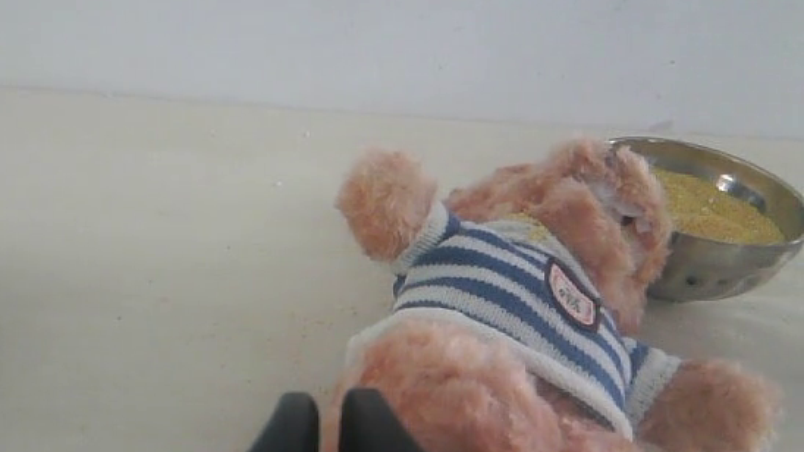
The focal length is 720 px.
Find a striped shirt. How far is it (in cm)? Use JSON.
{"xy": [502, 278], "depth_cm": 29.9}
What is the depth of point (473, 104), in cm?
67.8
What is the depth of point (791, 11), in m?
0.621
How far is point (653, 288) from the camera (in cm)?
43.9
